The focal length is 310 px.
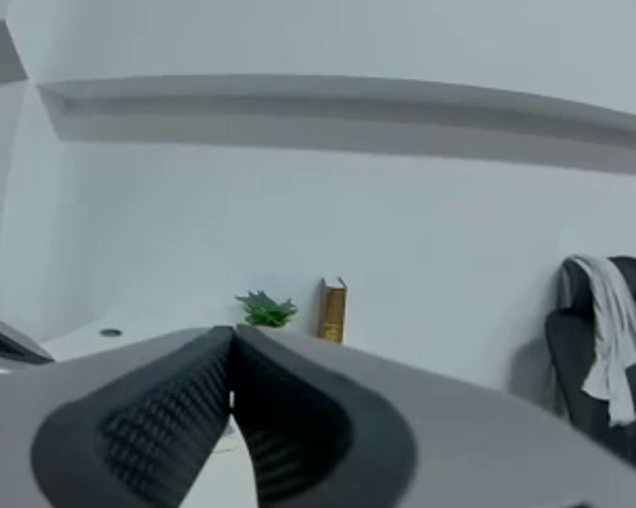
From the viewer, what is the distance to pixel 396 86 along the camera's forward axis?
777 millimetres

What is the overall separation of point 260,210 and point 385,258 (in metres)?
0.378

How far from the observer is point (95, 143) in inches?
32.25

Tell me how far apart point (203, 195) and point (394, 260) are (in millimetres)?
575

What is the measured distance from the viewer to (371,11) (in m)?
0.709

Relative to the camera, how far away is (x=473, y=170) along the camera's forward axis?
930 mm

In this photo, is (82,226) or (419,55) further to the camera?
(82,226)

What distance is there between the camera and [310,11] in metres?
0.693

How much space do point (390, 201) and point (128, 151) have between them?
2.680 feet

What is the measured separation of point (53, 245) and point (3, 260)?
0.192 meters

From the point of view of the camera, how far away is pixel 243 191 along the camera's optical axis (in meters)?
0.877

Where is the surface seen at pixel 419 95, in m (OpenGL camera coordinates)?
(0.305, 0.428, -0.830)

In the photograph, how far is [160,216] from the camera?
0.862 metres

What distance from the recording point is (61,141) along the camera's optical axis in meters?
0.805

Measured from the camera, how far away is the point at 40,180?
756 mm

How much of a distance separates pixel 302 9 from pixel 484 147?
26.69 inches

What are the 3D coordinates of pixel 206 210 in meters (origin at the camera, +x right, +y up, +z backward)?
(-0.320, 0.120, -0.872)

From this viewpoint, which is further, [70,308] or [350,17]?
[70,308]

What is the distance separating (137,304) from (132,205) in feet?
1.011

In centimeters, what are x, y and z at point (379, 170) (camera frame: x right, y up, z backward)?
(18.3, 23.2, -90.5)
